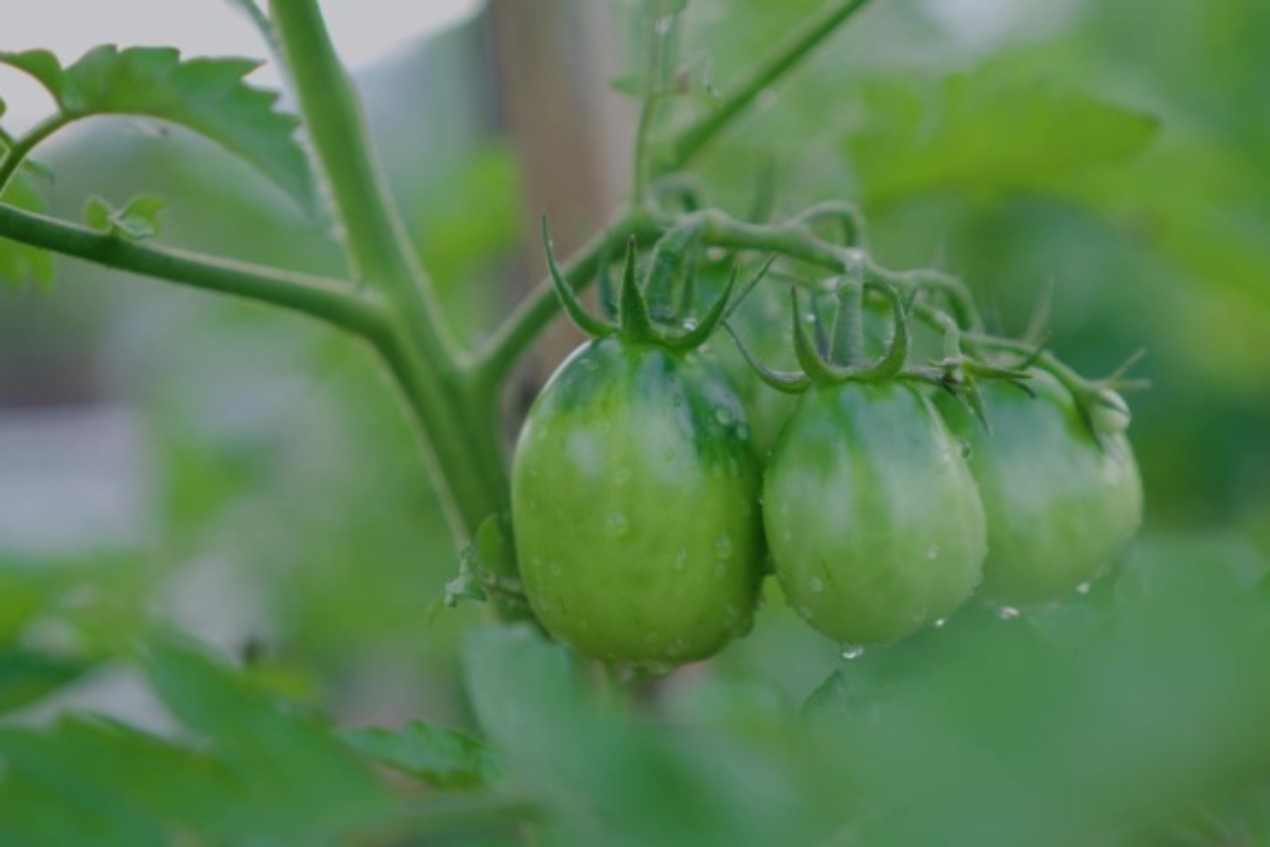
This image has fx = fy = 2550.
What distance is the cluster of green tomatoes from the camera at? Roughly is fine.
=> 18in
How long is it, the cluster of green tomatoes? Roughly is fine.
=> 4in
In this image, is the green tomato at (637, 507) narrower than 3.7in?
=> yes
